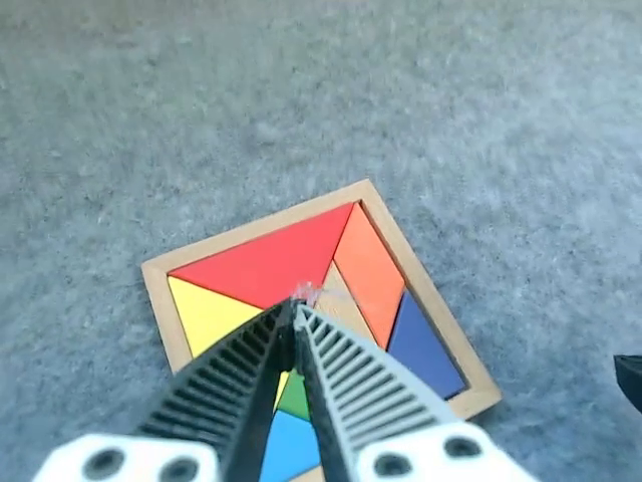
Pick the nearer of the spot at (x=170, y=26) and the dark blue triangle @ (x=425, y=345).
[1] the spot at (x=170, y=26)
[2] the dark blue triangle @ (x=425, y=345)
[2]
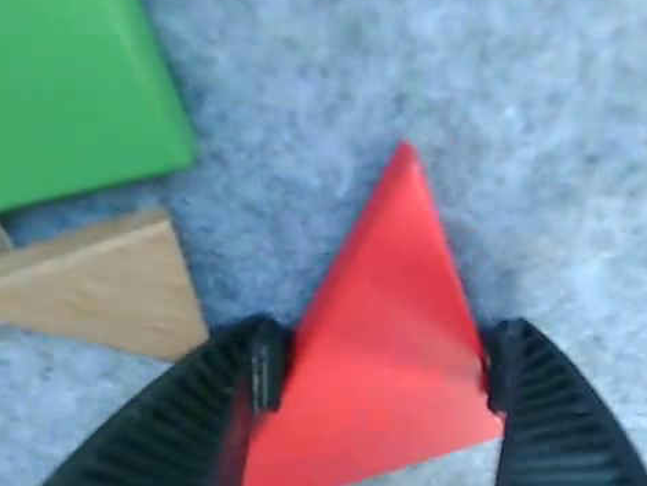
Pick the nearer of the green square @ (x=22, y=59) and the red triangle @ (x=380, y=292).
[1] the green square
[2] the red triangle
[1]
